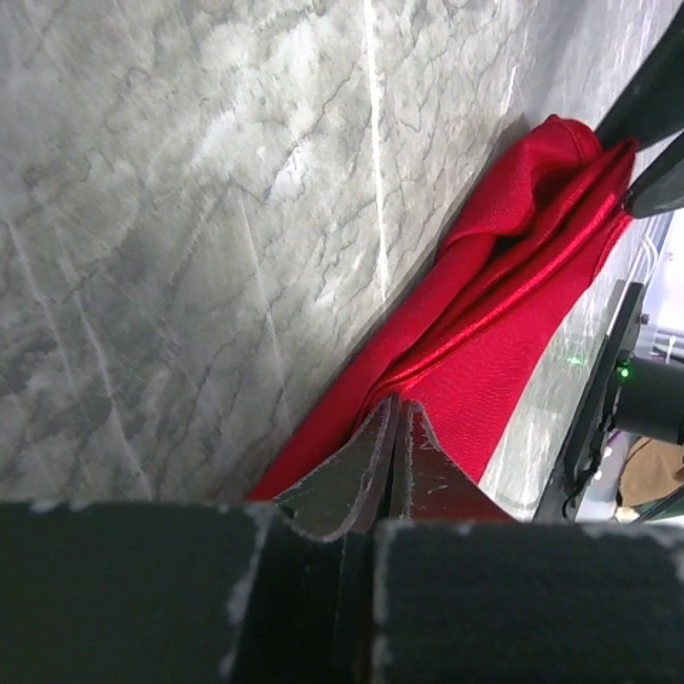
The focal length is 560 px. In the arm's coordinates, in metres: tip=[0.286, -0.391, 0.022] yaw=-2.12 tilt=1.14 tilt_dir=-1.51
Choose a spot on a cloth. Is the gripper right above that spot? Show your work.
Cloth: at (536, 228)
Where the gripper would land: (373, 404)
Offset right in the picture ~ 0.065 m
Offset up in the picture ~ 0.042 m
Picture right, in the arm's axes = (cos(yaw), sin(yaw)) = (cos(-2.12), sin(-2.12)) = (-0.522, -0.853)
Picture up, in the arm's axes = (-sin(yaw), cos(yaw)) = (0.853, -0.522)
Move = offset right * picture right + offset up * picture up = 0.065 * (-0.522, -0.853) + 0.042 * (0.853, -0.522) = (0.002, -0.077) m
New position = tip + move = (0.286, -0.391) + (0.002, -0.077) = (0.288, -0.468) m
Distance to move = sqrt(0.002**2 + (-0.077)**2) = 0.077 m
Lined up (within 0.02 m)? 0.077 >= 0.02, so no
